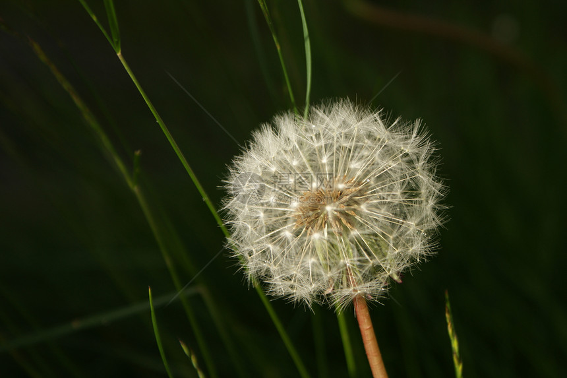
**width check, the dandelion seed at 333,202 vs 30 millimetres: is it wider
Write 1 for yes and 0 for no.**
1

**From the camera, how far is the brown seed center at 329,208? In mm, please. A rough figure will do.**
128 millimetres

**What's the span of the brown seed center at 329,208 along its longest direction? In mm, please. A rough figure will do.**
15 millimetres

